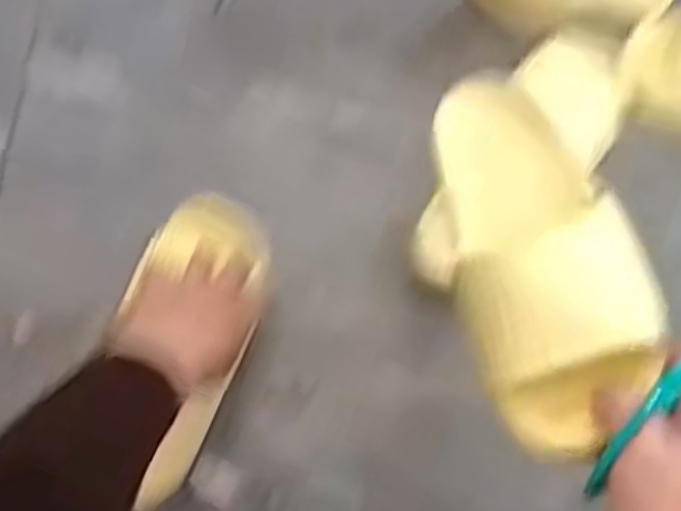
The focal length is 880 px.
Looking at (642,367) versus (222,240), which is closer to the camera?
(642,367)

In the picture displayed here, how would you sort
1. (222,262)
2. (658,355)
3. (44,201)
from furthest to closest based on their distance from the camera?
(44,201) → (222,262) → (658,355)

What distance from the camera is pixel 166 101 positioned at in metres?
0.780

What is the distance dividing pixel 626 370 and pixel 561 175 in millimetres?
111

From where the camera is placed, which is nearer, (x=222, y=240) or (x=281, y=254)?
(x=222, y=240)

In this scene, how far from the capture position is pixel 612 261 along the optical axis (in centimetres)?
44.0

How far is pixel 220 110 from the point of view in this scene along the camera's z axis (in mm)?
790

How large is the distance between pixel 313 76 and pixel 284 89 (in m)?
0.029

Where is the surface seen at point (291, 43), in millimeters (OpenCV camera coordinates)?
(-44, -192, 795)

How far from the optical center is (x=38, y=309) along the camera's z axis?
74.1cm

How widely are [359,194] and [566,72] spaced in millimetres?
210

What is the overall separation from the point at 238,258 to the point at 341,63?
0.736 feet

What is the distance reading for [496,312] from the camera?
451 mm

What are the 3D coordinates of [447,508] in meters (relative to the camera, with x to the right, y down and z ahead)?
(0.085, 0.201, 0.700)

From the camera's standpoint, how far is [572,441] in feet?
1.494

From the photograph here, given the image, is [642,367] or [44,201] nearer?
[642,367]

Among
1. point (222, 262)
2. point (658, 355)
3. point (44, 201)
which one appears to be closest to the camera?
point (658, 355)

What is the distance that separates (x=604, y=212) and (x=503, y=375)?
3.86 inches

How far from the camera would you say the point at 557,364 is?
447mm

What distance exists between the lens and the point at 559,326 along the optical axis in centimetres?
44.6

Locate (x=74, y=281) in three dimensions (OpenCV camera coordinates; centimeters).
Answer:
(-22.6, 2.2, 75.2)

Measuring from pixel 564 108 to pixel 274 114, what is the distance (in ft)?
0.840

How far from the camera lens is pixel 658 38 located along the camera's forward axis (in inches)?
29.87
